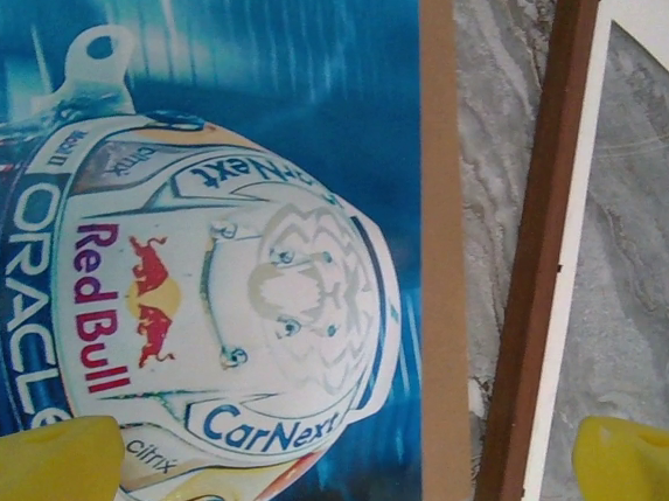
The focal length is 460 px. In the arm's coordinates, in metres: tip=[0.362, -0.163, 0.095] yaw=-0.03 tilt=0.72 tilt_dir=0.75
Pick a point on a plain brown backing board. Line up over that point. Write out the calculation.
Plain brown backing board: pixel (445, 345)
Going straight down, the gripper lands at: (231, 378)
Error right in the image ~ 0.099 m
Error up in the image ~ 0.005 m
Image right, in the arm's axes = (cos(yaw), sin(yaw)) = (cos(-0.03), sin(-0.03)) = (1.000, -0.030)
Image up, in the arm's axes = (-sin(yaw), cos(yaw)) = (0.030, 1.000)
Move = error right * image right + error up * image up = 0.099 * (1.000, -0.030) + 0.005 * (0.030, 1.000) = (0.099, 0.002) m
Target = tip + move = (0.362, -0.163) + (0.099, 0.002) = (0.461, -0.161) m
Distance to move = sqrt(0.099**2 + 0.002**2) = 0.099 m
Already lined up (within 0.02 m)? 0.099 >= 0.02, so no
